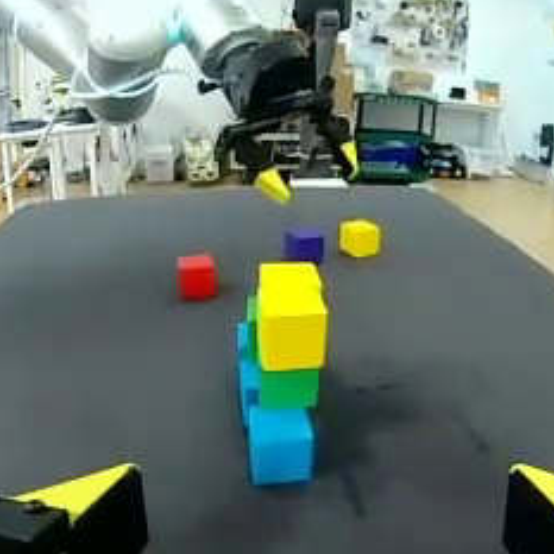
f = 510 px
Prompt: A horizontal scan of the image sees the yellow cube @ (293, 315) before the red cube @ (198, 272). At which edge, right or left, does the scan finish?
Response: left

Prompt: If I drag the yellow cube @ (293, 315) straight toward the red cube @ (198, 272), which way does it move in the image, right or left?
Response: left

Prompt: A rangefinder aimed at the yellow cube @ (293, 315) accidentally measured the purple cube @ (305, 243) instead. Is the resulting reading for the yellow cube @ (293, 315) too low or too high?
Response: too high

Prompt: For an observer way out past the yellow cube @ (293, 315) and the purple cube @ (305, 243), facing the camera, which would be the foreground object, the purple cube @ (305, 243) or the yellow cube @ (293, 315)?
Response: the purple cube

